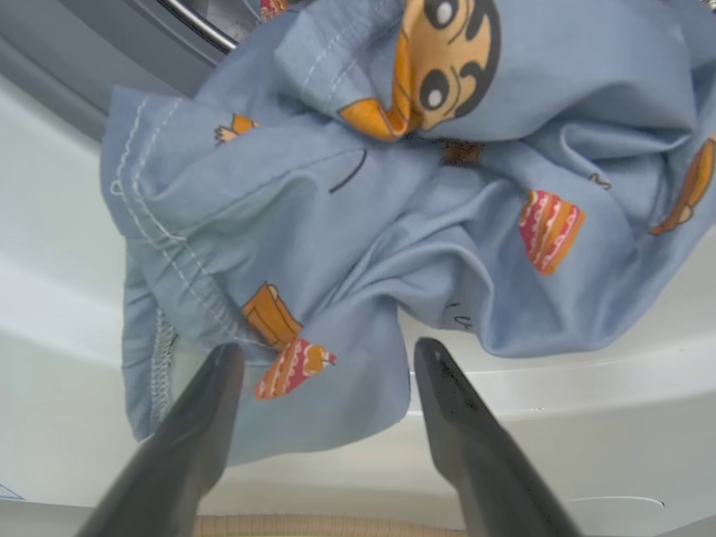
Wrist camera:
Q: Between the surface at (600, 527) and the surface at (693, 304), which is nearer the lens?
A: The surface at (693, 304)
Q: Between the surface at (473, 428) and the surface at (326, 115), which is nearer the lens?
A: The surface at (473, 428)
Q: Between the surface at (376, 494) and the surface at (586, 122), which is nearer the lens?
A: The surface at (586, 122)
Q: Report the point-to-point distance between the surface at (376, 494) and the surface at (218, 260).
A: Roughly 22 cm
Q: quick q: the surface at (218, 260) under 4.2 cm from the cam?
A: No
